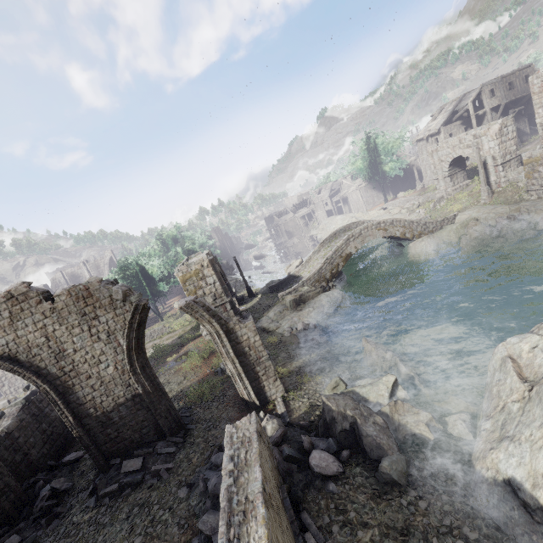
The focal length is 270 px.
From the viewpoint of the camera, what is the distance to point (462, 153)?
28812mm

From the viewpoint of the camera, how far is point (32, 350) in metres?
9.16

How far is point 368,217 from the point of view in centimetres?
4544

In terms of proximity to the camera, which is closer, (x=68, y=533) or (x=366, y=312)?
(x=68, y=533)

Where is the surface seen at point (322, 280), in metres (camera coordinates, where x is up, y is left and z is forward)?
(-0.82, -4.71, 24.94)

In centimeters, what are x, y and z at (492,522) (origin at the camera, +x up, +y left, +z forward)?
(-549, -484, 594)

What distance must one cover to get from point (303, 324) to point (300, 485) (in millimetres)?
11976

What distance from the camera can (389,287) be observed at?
2292cm

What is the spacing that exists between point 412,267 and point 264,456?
22.6 metres

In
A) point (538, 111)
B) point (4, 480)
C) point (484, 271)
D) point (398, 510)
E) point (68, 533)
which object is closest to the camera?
point (398, 510)

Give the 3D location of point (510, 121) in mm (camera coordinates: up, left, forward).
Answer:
(14211, -22666, 25766)

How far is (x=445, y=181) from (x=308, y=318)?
25.8 m

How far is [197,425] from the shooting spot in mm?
11289

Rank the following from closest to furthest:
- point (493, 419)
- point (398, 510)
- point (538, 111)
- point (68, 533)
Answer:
point (398, 510)
point (493, 419)
point (68, 533)
point (538, 111)

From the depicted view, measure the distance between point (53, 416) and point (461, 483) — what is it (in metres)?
18.2

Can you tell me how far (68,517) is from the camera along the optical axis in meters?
9.12

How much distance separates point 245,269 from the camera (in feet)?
221

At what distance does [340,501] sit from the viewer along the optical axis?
6953 millimetres

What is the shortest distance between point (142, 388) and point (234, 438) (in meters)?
4.79

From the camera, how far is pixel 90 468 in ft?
37.0

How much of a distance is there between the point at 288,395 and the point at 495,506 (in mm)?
7219

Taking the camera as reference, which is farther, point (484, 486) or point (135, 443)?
point (135, 443)

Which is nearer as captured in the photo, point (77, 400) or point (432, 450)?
point (432, 450)
